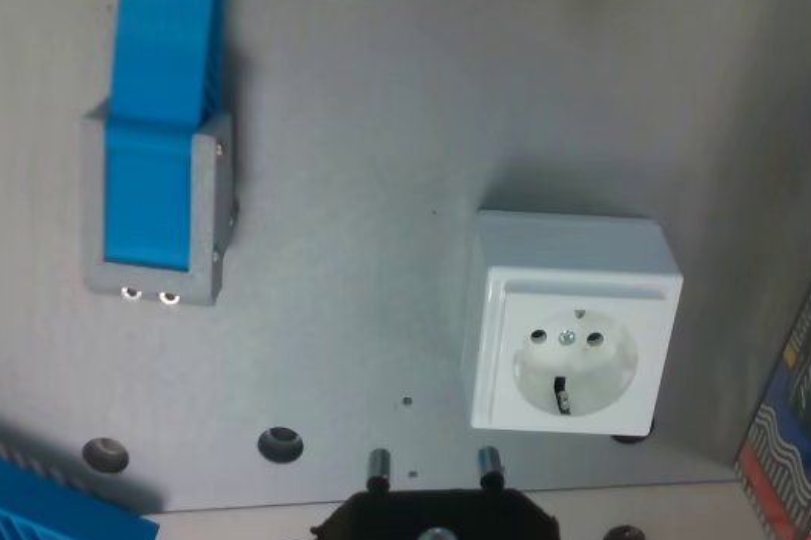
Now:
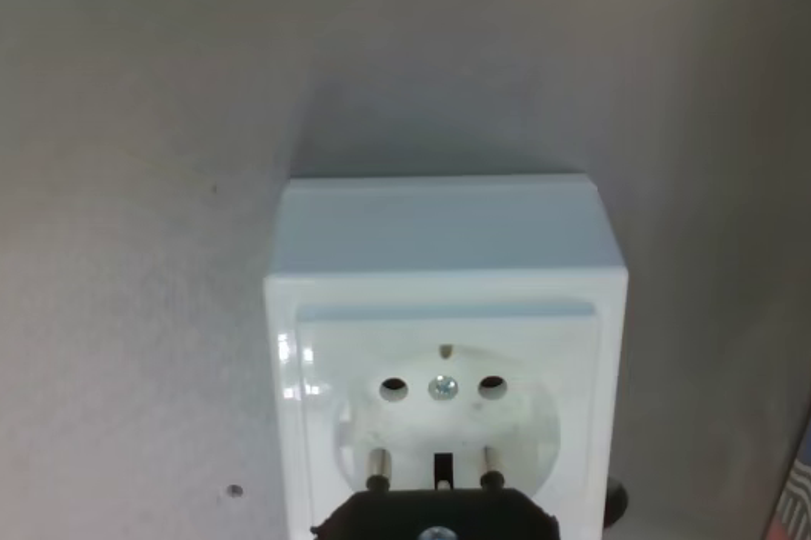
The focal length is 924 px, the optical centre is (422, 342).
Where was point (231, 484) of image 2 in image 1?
[406, 396]
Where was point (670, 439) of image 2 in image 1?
[685, 385]
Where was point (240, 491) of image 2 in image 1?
[410, 402]
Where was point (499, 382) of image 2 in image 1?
[599, 336]
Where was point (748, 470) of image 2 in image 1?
[732, 409]
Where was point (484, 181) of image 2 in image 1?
[594, 220]
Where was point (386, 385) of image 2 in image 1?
[533, 334]
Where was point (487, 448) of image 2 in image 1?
[587, 375]
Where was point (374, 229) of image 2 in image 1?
[539, 245]
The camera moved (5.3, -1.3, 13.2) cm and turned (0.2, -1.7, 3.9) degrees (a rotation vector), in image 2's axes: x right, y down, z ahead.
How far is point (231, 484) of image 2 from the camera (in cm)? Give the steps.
Match in image 1: (406, 396)
Lens distortion: small
Corrected for the turn = (406, 396) rotated by (-0.2, 1.7, -3.9) degrees = (437, 399)
Disparity in x = 437 − 231 = 206 px
Pixels from centre = 437 − 422 = 15 px
Depth = (focal length × move right − pixels from centre × move ahead) ÷ disparity = (924 × 5.3 − 15 × 13.2) ÷ 206 = (4897.2 − 198) ÷ 206 = 4699.2 ÷ 206 = 22.8 cm
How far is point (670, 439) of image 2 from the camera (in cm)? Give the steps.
Match in image 1: (685, 385)
Lens distortion: small
Corrected for the turn = (685, 385) rotated by (-0.2, 1.7, -3.9) degrees = (717, 370)
Disparity in y = 370 − 439 = -69 px
Pixels from centre = 370 − 342 = 28 px
Depth = (focal length × move down − pixels from centre × move ahead) ÷ disparity = (924 × (-1.3) − 28 × 13.2) ÷ (-69) = (-1201.2 − 369.6) ÷ (-69) = -1570.8 ÷ (-69) = 22.8 cm
